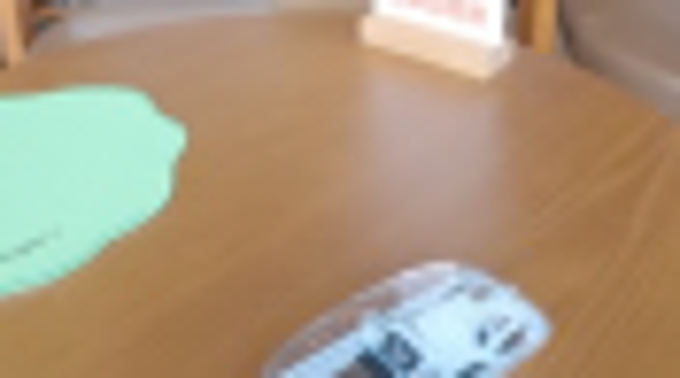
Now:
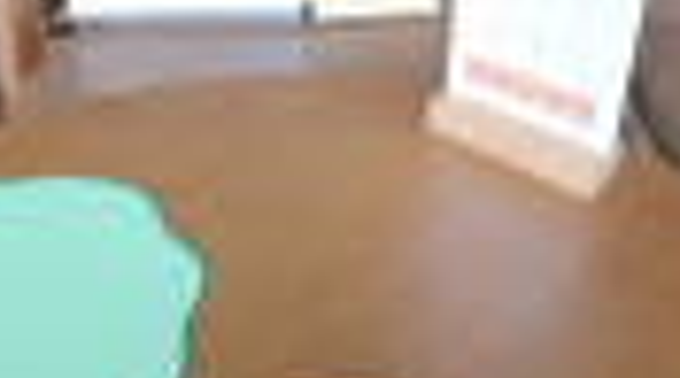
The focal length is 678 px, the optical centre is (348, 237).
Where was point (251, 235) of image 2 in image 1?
[222, 112]
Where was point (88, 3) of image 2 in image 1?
out of view
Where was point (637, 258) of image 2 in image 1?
[521, 116]
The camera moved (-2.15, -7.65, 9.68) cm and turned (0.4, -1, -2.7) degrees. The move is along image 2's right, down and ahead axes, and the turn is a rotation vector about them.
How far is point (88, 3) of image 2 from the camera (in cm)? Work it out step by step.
In image 1: out of view, so can't triangulate
Depth by eye ≈ 76.7 cm
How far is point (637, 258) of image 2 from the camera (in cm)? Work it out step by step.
In image 1: (521, 116)
Lens distortion: too large to triangulate
Depth by eye ≈ 30.2 cm
